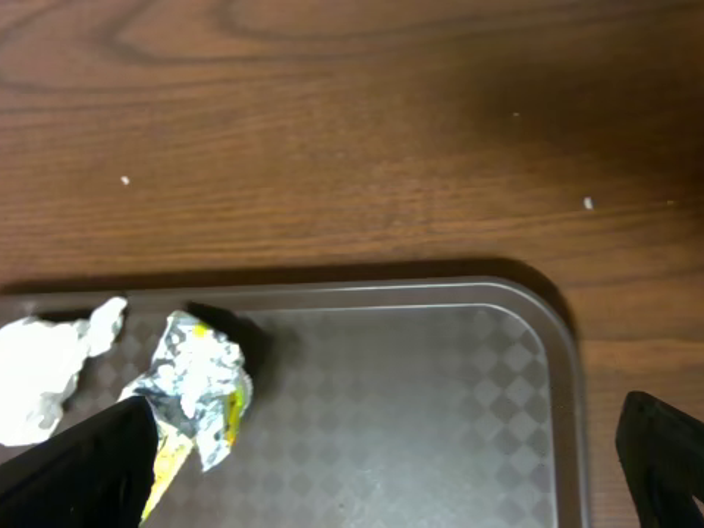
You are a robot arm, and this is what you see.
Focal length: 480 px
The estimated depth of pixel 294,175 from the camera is 0.297 meters.
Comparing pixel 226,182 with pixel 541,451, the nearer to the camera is pixel 541,451.
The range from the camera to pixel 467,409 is 0.256 meters.
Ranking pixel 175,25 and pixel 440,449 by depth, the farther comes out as pixel 175,25.
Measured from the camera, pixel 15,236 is 0.352 meters away.
